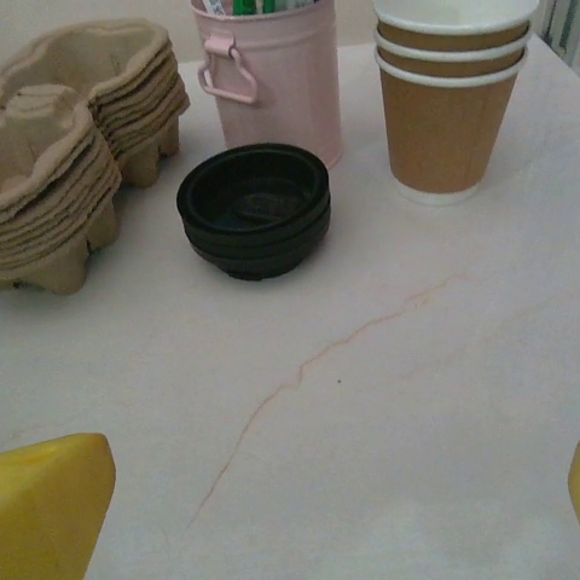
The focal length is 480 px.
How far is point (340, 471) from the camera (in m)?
0.204
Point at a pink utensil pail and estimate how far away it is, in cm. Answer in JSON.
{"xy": [270, 69], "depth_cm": 28.8}
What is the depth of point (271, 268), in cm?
27.1
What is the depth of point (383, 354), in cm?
24.4
